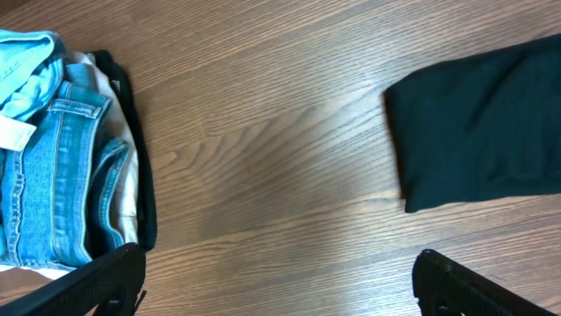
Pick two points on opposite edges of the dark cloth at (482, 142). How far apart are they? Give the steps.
Physical span ≈ 15.8 cm
Edges: (471, 56), (490, 199)
Apparent span = √((490 − 471)² + (199 − 56)²) = 144 px
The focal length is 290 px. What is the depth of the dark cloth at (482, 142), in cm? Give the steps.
Depth = focal length × physical span / apparent span = 290 × 15.8 / 144 = 31.8 cm
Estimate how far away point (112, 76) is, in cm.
34.9
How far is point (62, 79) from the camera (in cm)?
27.1
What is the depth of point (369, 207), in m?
0.338
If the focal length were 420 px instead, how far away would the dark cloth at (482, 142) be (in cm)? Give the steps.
Depth = focal length × physical span / apparent span = 420 × 15.8 / 144 = 46.1 cm
